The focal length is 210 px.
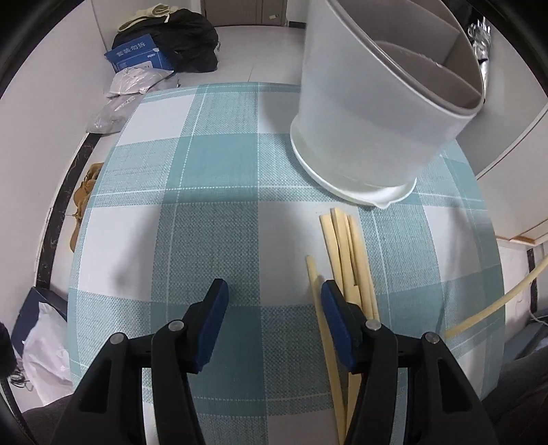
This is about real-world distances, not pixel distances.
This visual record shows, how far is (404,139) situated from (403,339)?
3.62 inches

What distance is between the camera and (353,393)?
9.8 cm

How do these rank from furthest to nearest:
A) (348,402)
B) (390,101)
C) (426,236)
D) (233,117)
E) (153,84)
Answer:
1. (153,84)
2. (233,117)
3. (426,236)
4. (348,402)
5. (390,101)

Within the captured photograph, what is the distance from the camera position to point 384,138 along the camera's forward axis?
8.7cm

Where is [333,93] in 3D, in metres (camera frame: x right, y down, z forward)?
(0.029, -0.068, 0.083)

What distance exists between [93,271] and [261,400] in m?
0.15

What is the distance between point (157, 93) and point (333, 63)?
0.23 metres

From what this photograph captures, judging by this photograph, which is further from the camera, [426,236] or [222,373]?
[426,236]

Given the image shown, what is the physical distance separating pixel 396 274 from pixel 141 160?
22.6cm

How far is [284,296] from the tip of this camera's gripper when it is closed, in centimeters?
1.0

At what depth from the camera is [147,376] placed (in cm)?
9.5

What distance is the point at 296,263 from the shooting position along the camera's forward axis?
131mm

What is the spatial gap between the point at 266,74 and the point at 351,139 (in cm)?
112.1

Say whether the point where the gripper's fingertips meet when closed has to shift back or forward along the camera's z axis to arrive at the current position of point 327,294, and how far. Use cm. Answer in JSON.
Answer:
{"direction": "back", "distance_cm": 2.6}

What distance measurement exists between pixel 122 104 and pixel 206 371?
1034 millimetres

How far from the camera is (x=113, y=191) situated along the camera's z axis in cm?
13.9

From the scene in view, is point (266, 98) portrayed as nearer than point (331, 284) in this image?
No

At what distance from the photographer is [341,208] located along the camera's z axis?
14.8cm

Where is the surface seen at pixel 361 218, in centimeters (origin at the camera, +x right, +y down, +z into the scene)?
(6.4, -1.1, 14.6)

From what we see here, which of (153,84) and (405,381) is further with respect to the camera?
(153,84)

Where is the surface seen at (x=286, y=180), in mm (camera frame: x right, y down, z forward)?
(9, -39, 153)

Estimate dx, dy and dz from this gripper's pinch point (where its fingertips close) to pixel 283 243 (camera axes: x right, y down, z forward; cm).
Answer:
(0.6, -2.8, 0.5)

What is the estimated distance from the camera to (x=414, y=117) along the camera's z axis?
0.07 meters

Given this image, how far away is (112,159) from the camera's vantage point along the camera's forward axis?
150mm

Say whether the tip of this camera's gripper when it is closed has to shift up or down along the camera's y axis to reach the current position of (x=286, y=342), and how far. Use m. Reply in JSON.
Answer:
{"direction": "down", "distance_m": 0.029}

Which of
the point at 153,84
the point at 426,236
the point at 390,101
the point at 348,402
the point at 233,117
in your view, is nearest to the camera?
the point at 390,101

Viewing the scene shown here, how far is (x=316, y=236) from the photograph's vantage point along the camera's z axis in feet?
0.46
